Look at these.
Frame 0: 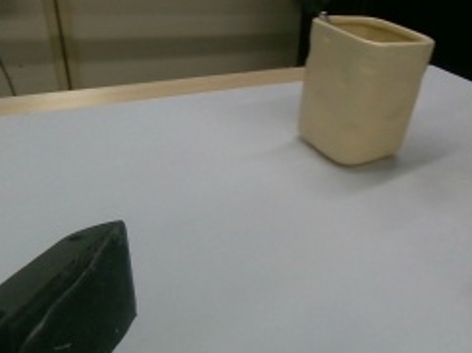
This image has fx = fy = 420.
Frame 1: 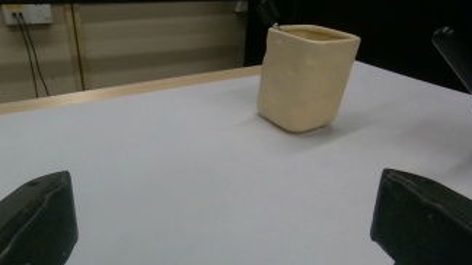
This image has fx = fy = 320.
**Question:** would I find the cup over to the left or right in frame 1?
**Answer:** right

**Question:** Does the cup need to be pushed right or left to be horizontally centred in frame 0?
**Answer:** left

